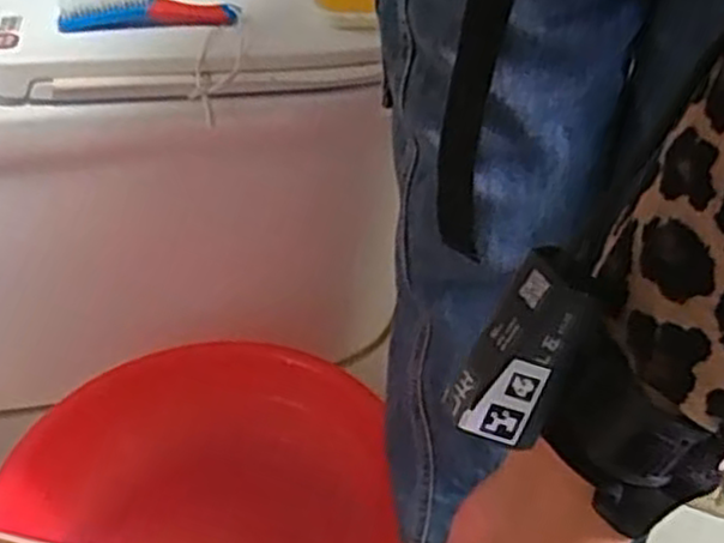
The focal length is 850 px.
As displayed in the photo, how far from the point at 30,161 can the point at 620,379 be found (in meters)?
0.628

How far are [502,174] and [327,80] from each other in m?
0.316

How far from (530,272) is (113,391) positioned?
652 millimetres

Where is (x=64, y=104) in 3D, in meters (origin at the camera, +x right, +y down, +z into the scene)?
(-0.256, -0.144, 0.752)

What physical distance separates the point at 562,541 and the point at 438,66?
0.909ft

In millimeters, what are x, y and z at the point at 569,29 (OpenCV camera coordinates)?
(116, -134, 466)

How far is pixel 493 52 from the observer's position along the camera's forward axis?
41.0 cm

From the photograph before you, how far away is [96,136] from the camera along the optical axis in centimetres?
77.9

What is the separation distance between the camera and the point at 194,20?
772mm

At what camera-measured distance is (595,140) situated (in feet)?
1.654

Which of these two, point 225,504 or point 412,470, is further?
point 225,504

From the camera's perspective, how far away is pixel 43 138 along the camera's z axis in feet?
2.529

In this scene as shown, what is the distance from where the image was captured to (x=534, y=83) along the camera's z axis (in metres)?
0.475

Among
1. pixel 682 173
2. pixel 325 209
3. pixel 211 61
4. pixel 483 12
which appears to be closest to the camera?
pixel 682 173

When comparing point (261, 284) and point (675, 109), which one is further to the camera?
point (261, 284)

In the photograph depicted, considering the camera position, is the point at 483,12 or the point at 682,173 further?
the point at 483,12

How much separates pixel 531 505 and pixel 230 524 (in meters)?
0.568

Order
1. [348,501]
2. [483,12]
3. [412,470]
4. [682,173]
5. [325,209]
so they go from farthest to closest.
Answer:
1. [325,209]
2. [348,501]
3. [412,470]
4. [483,12]
5. [682,173]

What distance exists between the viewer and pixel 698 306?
26.2 cm

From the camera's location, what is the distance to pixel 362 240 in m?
0.955

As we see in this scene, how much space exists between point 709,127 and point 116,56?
1.930 ft

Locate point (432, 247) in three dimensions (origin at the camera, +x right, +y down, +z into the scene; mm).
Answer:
(44, -15, 521)

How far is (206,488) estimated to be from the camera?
2.817ft
